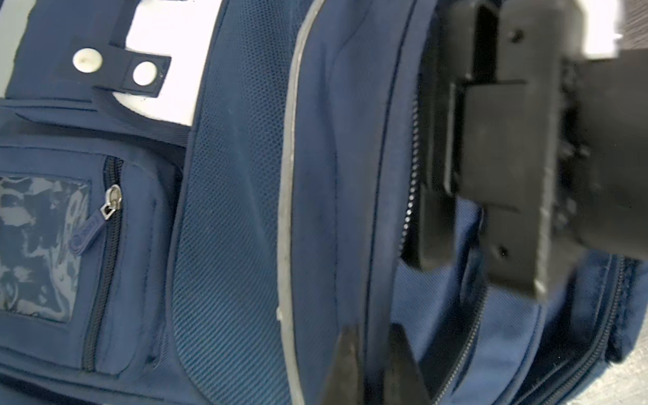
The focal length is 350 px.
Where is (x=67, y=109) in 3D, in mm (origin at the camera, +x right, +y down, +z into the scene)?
(-154, -55, 229)

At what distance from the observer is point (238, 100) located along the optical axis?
0.17 metres

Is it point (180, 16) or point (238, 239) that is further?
point (180, 16)

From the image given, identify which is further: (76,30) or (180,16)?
(76,30)

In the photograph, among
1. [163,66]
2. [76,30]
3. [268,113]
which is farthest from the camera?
[76,30]

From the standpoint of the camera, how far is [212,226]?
18.0cm

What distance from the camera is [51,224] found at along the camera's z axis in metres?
0.23

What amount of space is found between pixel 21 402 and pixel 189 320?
16.6cm

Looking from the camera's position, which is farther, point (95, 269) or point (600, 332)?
point (95, 269)

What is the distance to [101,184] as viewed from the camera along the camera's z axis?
8.66 inches

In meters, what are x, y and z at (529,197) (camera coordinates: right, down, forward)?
(0.052, -0.001, 0.083)

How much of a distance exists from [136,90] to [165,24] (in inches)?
1.57

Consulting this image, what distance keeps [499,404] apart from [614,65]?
160mm

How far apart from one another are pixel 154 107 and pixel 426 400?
20.0 cm

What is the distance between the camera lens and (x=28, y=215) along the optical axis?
241 mm

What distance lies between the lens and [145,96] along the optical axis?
21.0 cm

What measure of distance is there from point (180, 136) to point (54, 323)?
4.95 inches

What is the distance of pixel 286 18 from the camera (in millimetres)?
163

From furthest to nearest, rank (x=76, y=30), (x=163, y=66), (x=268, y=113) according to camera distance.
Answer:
1. (x=76, y=30)
2. (x=163, y=66)
3. (x=268, y=113)

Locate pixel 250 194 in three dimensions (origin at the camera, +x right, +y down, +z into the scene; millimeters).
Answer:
(-33, -5, 172)

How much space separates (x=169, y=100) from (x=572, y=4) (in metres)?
0.20

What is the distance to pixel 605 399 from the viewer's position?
0.741ft

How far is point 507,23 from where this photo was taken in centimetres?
8.3
